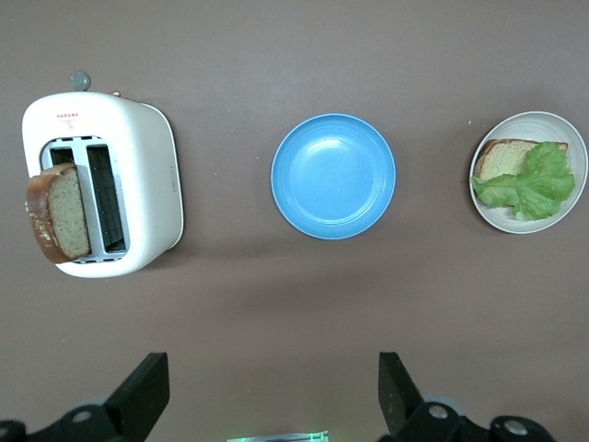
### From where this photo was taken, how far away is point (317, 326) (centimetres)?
63.9 cm

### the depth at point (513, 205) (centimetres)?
59.1 cm

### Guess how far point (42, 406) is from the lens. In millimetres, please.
649 mm

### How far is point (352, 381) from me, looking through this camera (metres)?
0.664 m

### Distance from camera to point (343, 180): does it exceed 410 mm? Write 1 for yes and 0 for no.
1

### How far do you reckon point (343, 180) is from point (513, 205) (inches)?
11.3 in

